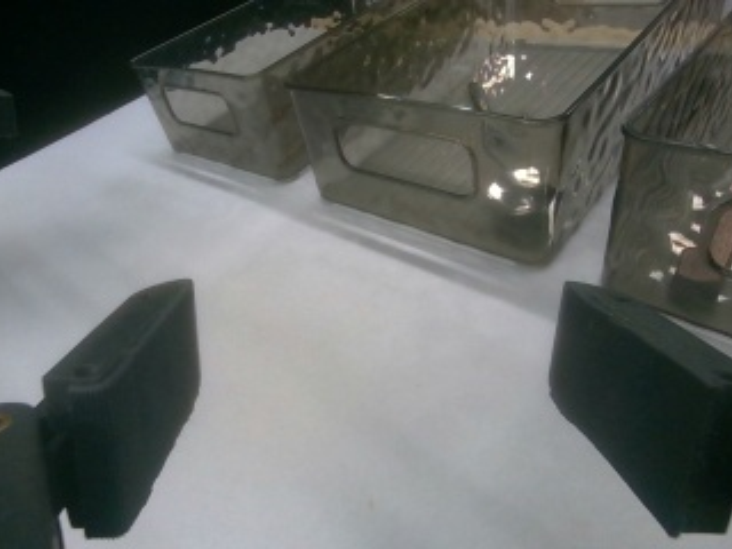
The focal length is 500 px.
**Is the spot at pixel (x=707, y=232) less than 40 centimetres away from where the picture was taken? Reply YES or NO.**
YES

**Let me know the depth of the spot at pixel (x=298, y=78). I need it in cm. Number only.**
27.7

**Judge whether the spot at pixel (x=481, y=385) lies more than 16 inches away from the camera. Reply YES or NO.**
NO

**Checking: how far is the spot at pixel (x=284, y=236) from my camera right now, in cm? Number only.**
29.6

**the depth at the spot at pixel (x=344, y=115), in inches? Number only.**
9.9

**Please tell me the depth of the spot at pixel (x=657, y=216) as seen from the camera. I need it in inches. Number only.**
7.4

